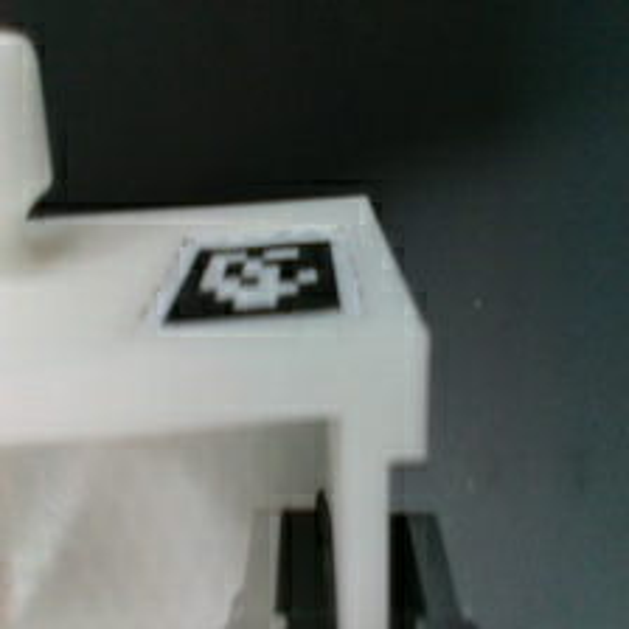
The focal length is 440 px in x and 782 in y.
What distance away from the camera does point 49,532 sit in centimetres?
11.1

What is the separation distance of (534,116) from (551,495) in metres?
0.06

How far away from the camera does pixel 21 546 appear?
0.362 feet

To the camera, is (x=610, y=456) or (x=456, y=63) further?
(x=610, y=456)

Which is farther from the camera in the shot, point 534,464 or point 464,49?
point 534,464

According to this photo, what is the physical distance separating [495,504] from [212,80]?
0.09 meters

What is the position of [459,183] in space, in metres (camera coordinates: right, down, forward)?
(0.032, -0.016, 0.103)

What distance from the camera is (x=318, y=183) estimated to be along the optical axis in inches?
3.84

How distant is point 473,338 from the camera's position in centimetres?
11.0

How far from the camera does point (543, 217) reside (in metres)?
0.11

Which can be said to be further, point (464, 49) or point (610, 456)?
point (610, 456)

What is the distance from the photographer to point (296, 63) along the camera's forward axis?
0.304 feet

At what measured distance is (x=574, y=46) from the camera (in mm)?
101

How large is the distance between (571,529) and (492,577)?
0.02m

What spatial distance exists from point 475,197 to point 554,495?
54 mm

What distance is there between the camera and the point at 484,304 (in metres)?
0.11

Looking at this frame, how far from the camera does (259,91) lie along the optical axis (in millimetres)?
92

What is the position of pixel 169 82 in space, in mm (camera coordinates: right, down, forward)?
(-30, -26, 90)

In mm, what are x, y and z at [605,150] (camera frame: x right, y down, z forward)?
(69, -22, 107)
